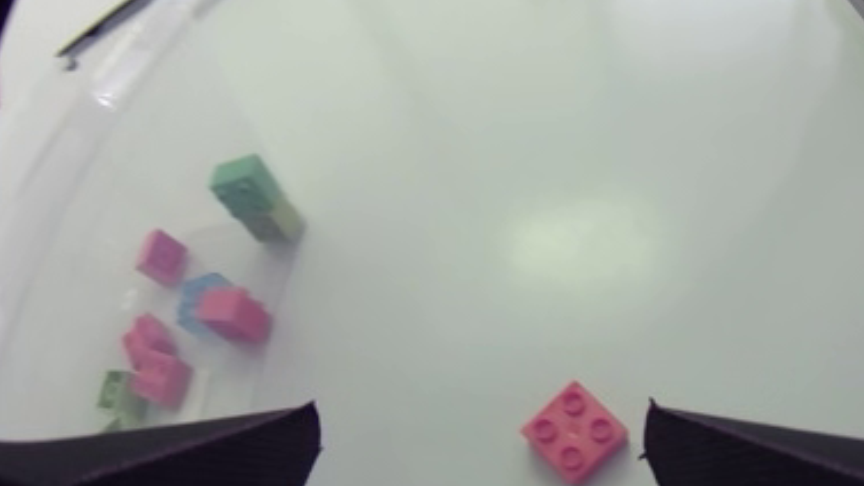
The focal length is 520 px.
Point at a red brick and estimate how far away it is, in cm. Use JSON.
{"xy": [576, 432], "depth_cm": 19.9}
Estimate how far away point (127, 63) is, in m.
0.163
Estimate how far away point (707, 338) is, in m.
0.220
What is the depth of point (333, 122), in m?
0.385
